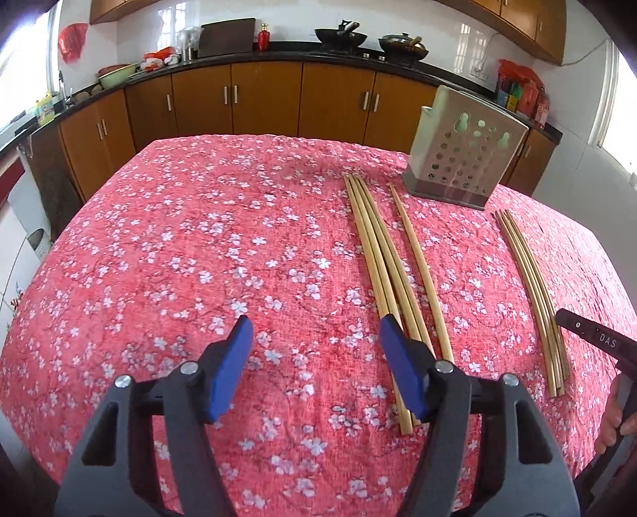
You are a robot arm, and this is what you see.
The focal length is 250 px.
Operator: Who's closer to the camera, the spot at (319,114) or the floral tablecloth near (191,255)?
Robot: That's the floral tablecloth near (191,255).
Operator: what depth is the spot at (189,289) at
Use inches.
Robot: 6.4 inches.
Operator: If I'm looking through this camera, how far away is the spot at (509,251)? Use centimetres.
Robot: 23.7 centimetres, roughly.
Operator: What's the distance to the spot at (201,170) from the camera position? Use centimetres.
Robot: Depth: 27.4 centimetres.
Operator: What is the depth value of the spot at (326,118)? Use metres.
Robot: The spot at (326,118) sits about 1.184 metres away.
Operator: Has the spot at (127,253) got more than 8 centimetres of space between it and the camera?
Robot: yes
